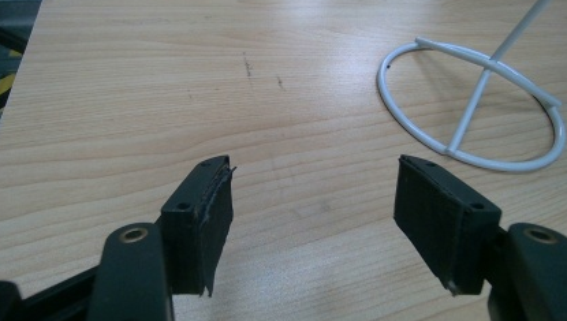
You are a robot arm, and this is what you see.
In the depth comparison of the spot at (145, 146) and the spot at (208, 220), the closer one is the spot at (208, 220).
In the depth comparison of the spot at (217, 186) and the spot at (78, 253), the closer one is the spot at (217, 186).
In the depth comparison of the spot at (278, 144) and the spot at (104, 53), the closer one is the spot at (278, 144).
